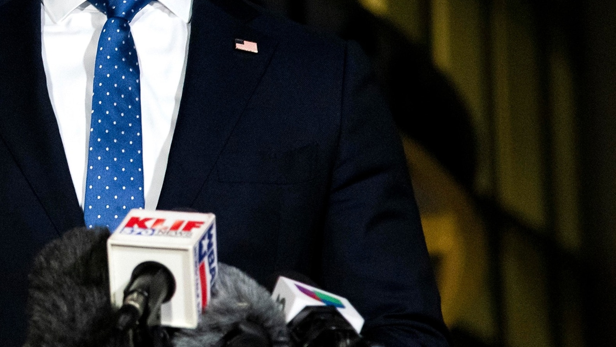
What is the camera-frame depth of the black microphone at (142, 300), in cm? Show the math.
Opposite edges: (157, 262), (124, 330)
Physical span parallel to the image plane ≈ 8.3 cm
Span in pixels = √((157 - 124)² + (330 - 262)²) = 76 px
Focal length ≈ 3360 px
Distance from the camera = focal length × physical span / span in pixels = 3360 × 8.3 / 76 = 366.9 cm
